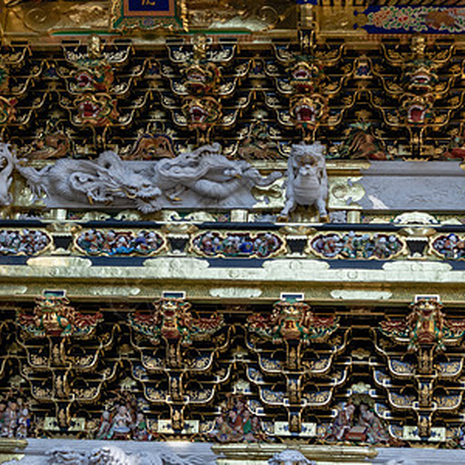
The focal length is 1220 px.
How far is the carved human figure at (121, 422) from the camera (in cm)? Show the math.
Opposite edges: (123, 405), (121, 439)
True size ≈ 27.0 cm
Apparent size = √((123 - 121)² + (439 - 405)²) = 34 px
Distance from the camera = focal length · true size / apparent size = 1220 · 27.0 / 34 = 968.8 cm
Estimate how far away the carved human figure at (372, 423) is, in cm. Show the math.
Opposite edges: (362, 402), (383, 443)
True size ≈ 36.0 cm
Apparent size = √((383 - 362)² + (443 - 402)²) = 46 px
Distance from the camera = focal length · true size / apparent size = 1220 · 36.0 / 46 = 954.8 cm
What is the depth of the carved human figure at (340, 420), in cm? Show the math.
Opposite edges: (351, 399), (335, 441)
True size ≈ 34.8 cm
Apparent size = √((351 - 335)² + (441 - 399)²) = 45 px
Distance from the camera = focal length · true size / apparent size = 1220 · 34.8 / 45 = 943.5 cm
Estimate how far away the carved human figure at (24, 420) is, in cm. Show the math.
Opposite edges: (26, 404), (22, 438)
True size ≈ 27.4 cm
Apparent size = √((26 - 22)² + (438 - 404)²) = 34 px
Distance from the camera = focal length · true size / apparent size = 1220 · 27.4 / 34 = 983.2 cm
